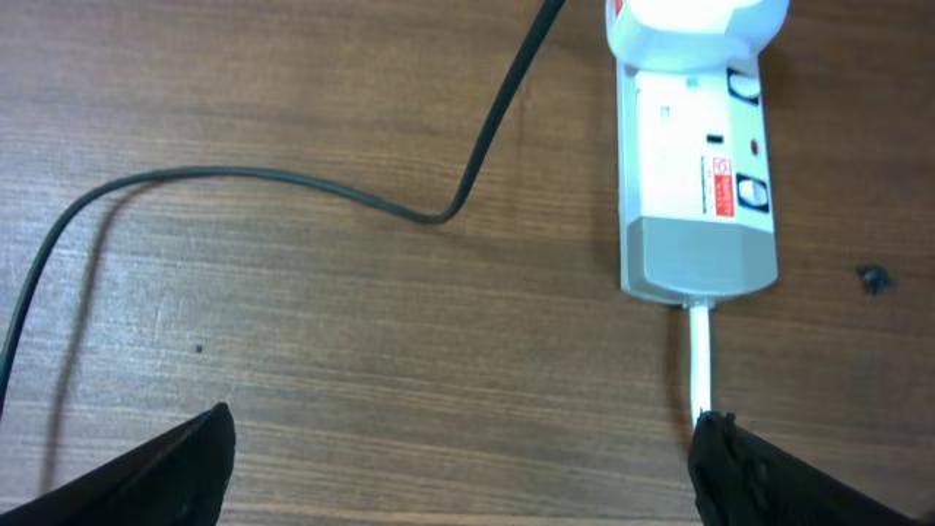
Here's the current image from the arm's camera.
Distance from the fingertips to the white adapter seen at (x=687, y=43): 18.6 centimeters.
